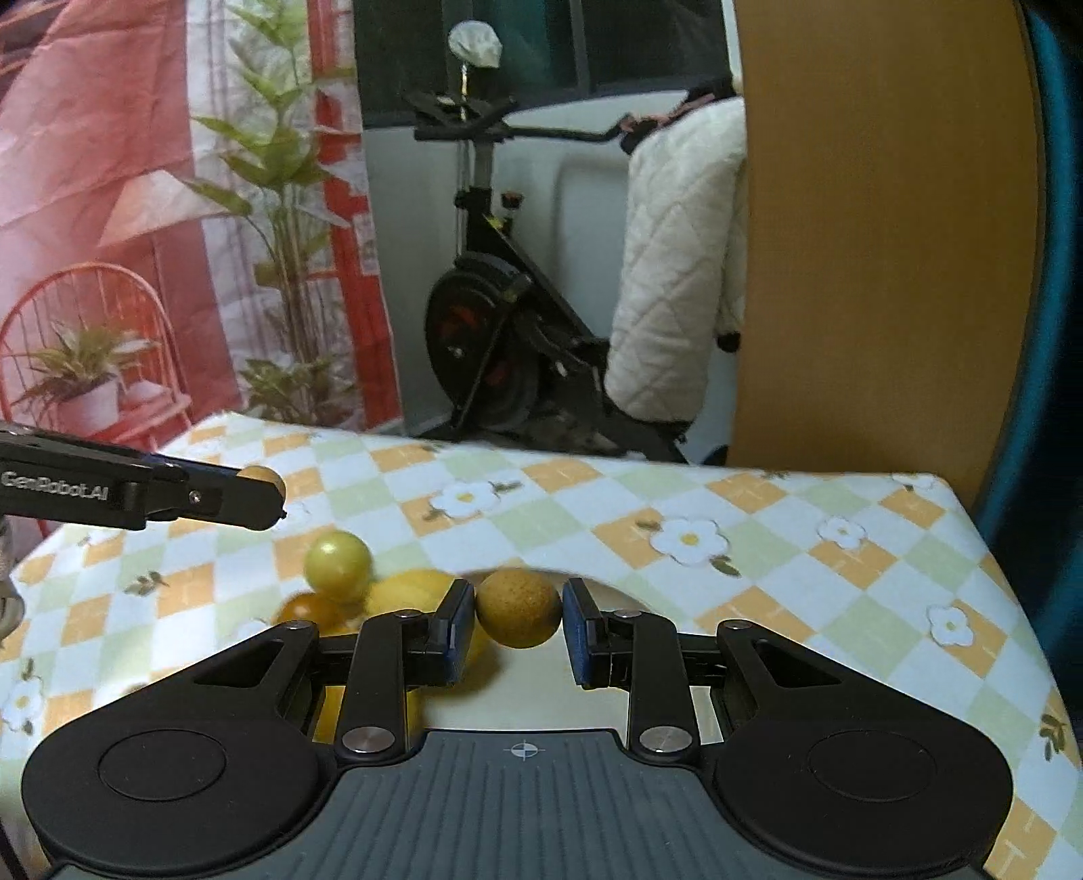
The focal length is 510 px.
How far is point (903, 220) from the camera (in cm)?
30.5
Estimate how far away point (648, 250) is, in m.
0.647
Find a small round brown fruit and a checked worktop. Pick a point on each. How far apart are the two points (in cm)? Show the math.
Small round brown fruit: pixel (520, 608), depth ≈ 13.6 cm
Checked worktop: pixel (779, 542), depth ≈ 32.1 cm
Difference across the image ≈ 18.3 cm
Depth difference = 32.1 - 13.6 = 18.5 cm
Distance = sqrt(difference across the image^2 + depth difference^2) = sqrt(18.3^2 + 18.5^2) = 26.0 cm
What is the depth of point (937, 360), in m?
0.337
